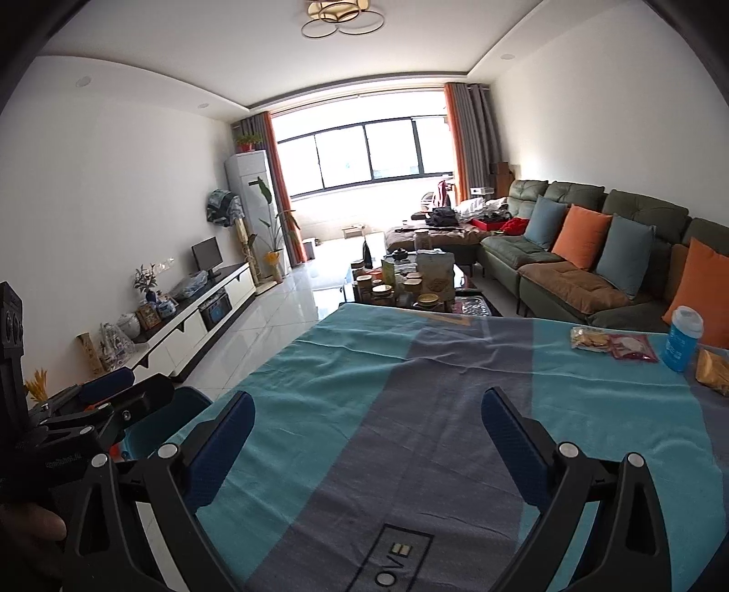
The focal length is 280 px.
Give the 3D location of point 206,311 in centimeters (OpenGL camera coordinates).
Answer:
(-132.9, 3.1, -204.2)

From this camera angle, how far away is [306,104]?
3065mm

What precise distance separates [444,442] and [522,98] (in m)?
3.572

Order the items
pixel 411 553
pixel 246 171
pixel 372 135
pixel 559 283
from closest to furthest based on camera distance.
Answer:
pixel 411 553, pixel 559 283, pixel 246 171, pixel 372 135

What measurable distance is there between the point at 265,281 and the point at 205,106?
7.808 ft

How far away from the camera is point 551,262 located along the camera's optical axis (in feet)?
4.972

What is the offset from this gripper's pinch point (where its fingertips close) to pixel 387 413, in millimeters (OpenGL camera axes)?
(21, -66, -150)

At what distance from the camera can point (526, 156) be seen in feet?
8.123

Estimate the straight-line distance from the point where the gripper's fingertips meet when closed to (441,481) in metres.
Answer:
0.137

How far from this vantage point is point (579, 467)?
0.165ft

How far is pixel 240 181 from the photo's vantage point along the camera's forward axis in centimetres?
293.5

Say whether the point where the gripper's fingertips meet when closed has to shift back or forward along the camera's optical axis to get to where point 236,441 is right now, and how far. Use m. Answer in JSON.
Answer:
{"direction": "back", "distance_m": 0.045}

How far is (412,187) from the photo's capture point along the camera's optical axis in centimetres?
473.2

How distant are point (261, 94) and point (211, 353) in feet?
9.982

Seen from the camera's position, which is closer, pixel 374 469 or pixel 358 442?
pixel 374 469

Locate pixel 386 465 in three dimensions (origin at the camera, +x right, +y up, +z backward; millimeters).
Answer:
(17, -133, -222)

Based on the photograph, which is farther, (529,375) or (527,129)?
(527,129)

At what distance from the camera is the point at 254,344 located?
2.047 meters

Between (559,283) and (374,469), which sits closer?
(374,469)

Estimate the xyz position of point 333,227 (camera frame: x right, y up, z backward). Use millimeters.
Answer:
(-624, 1666, -5066)

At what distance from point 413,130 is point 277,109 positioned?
2506mm

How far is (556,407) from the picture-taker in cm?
23.3

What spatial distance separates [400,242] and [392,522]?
2291 mm

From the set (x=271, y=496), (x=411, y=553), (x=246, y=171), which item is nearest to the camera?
(x=411, y=553)

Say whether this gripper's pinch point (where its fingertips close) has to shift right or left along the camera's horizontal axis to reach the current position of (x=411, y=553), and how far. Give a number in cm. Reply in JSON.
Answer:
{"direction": "right", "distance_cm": 3.1}

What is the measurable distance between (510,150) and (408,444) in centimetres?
386.3

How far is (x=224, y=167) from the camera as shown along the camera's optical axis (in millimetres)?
2965
